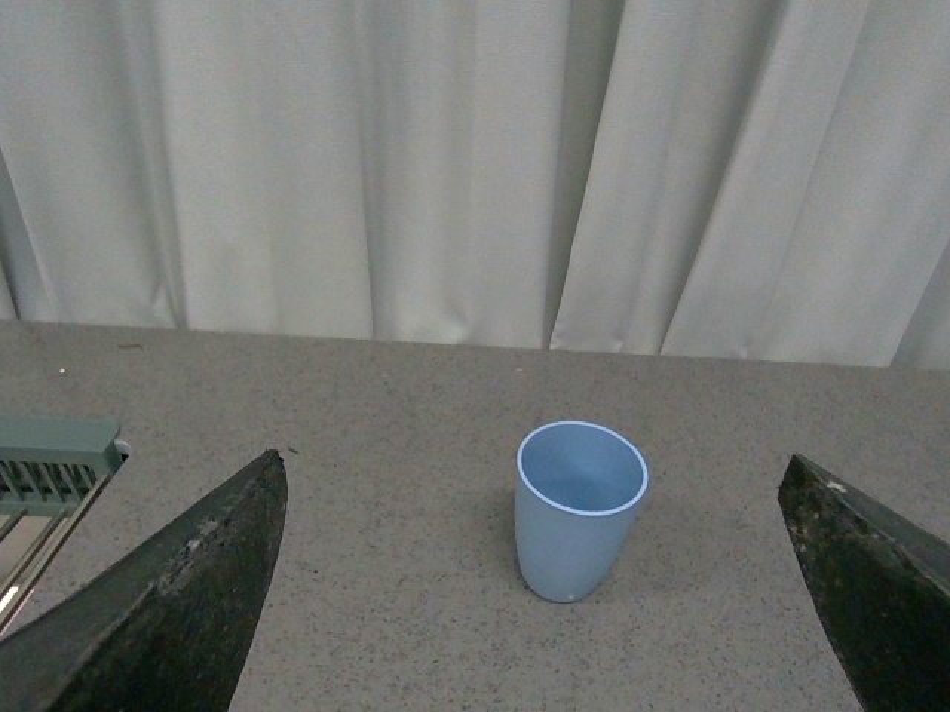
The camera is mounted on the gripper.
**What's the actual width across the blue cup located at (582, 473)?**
0.070 meters

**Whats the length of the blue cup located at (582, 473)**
0.113 meters

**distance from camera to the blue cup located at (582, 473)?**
0.404 meters

